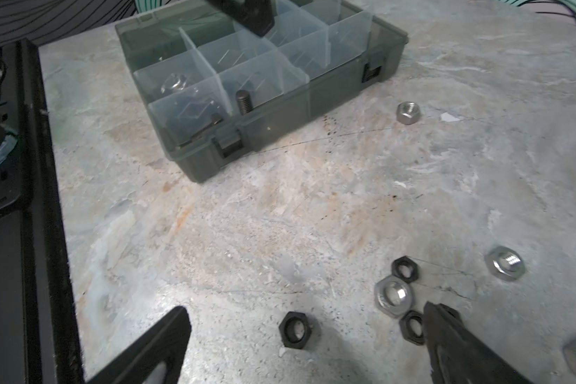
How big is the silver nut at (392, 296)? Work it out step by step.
Real size ≈ 2.6 cm
Edges: (379, 309), (406, 283)
Size in the image = √((406 − 379)² + (309 − 283)²) = 37 px
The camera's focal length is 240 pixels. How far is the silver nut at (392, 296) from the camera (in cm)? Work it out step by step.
Distance = focal length × real size ÷ size in the image = 240 × 2.6 ÷ 37 = 16.9 cm
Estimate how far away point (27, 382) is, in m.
0.163
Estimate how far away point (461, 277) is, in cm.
18.5
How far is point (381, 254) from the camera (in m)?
0.198
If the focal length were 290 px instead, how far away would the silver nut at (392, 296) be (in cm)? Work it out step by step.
Distance = focal length × real size ÷ size in the image = 290 × 2.6 ÷ 37 = 20.4 cm
